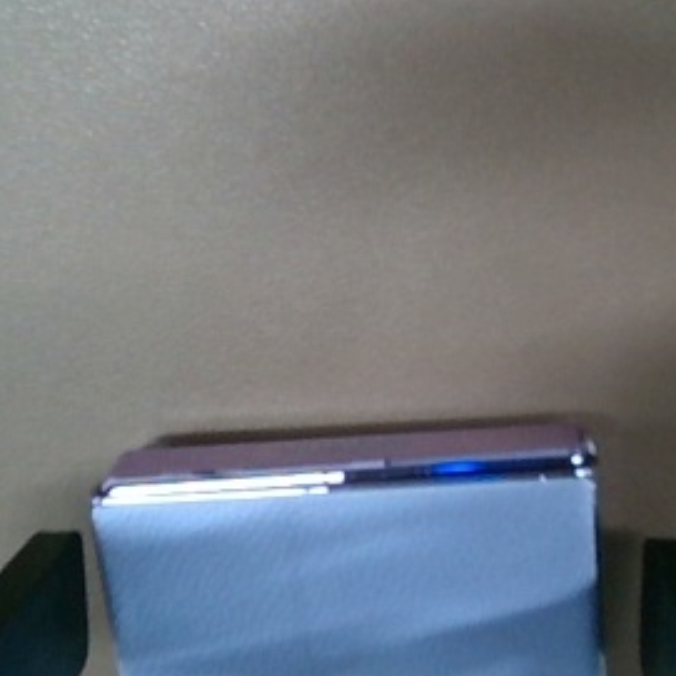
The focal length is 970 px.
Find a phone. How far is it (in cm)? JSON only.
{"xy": [357, 619], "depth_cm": 14.2}
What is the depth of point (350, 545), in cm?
14.0
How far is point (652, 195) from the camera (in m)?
0.140
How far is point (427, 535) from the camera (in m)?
0.139
